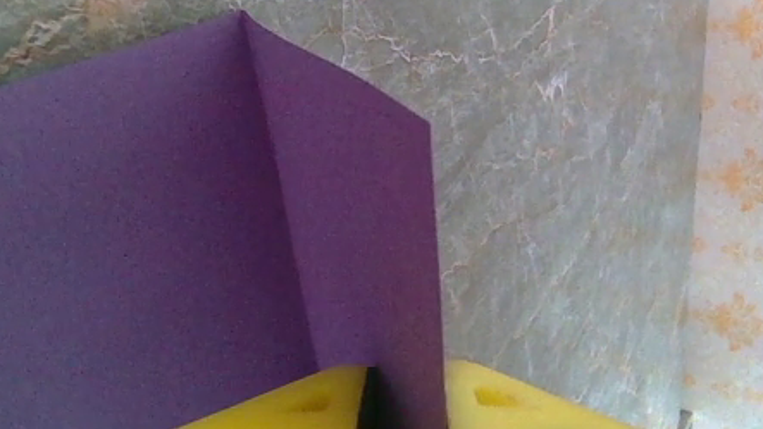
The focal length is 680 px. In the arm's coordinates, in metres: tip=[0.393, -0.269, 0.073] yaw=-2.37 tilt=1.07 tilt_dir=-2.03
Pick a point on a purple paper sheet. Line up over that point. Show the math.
Purple paper sheet: pixel (124, 242)
Going straight down, the gripper lands at: (162, 324)
Offset right in the picture ~ -0.006 m
Offset up in the picture ~ 0.017 m
Picture right, in the arm's axes = (cos(yaw), sin(yaw)) = (cos(-2.37), sin(-2.37)) = (-0.717, -0.697)
Picture up, in the arm's axes = (-sin(yaw), cos(yaw)) = (0.697, -0.717)
Move = offset right * picture right + offset up * picture up = -0.006 * (-0.717, -0.697) + 0.017 * (0.697, -0.717) = (0.016, -0.008) m
Target = tip + move = (0.393, -0.269) + (0.016, -0.008) = (0.409, -0.277) m
Length of the move = sqrt(0.016**2 + (-0.008)**2) = 0.018 m
Lined up already (within 0.02 m)? 0.018 < 0.02, so yes
